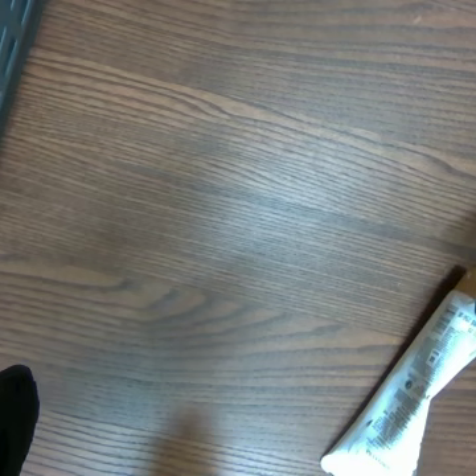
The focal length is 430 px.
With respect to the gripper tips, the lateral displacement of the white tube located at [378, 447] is 102 mm to the right.
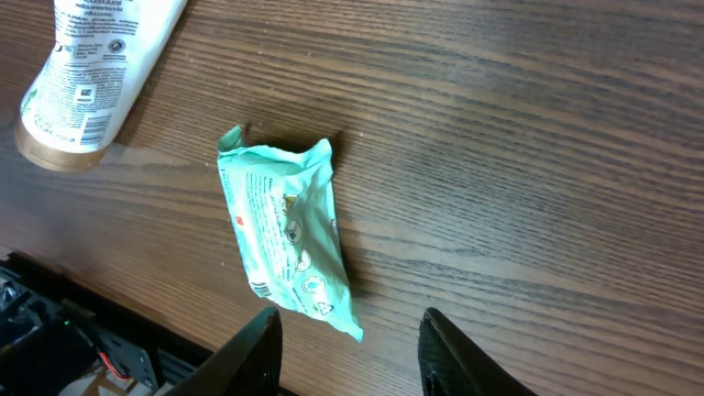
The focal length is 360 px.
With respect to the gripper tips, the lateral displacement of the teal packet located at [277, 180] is 33 mm to the left.
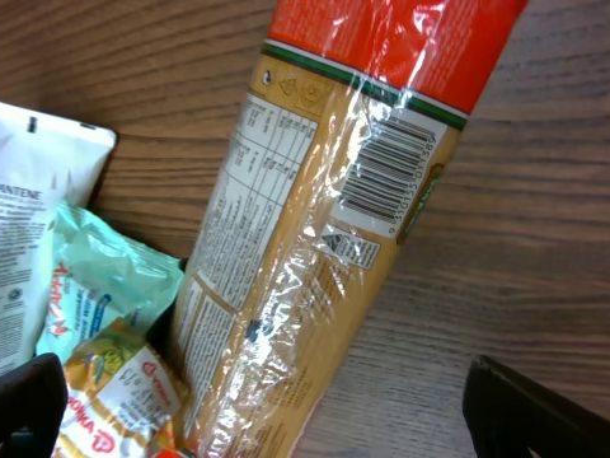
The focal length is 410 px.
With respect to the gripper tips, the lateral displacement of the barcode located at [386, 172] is 43 mm to the right.
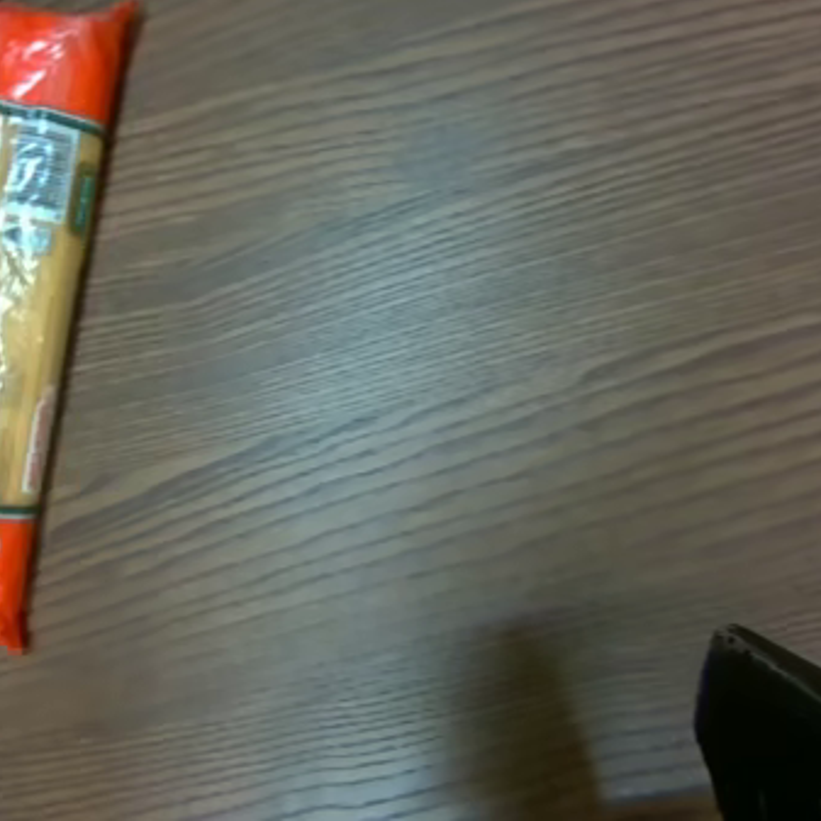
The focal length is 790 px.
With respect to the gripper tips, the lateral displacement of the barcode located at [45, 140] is 122 mm to the left.
